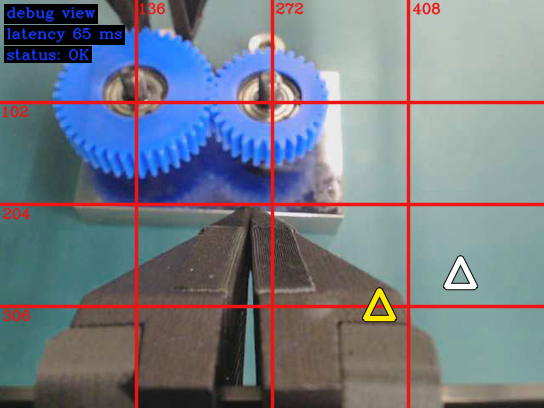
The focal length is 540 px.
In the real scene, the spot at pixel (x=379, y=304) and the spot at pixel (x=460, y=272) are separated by 24 centimetres, point to point.
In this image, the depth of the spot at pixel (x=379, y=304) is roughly 8 centimetres.
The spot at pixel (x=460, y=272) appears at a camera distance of 30 centimetres.
